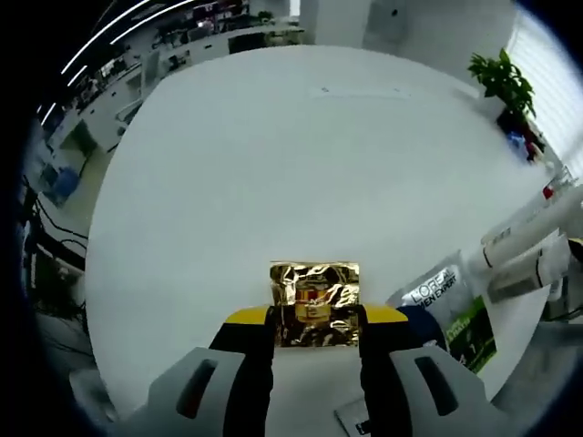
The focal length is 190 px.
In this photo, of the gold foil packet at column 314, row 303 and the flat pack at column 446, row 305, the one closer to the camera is the gold foil packet.
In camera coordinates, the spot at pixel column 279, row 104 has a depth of 10.9in.
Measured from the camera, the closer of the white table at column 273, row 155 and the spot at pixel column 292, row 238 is the spot at pixel column 292, row 238.
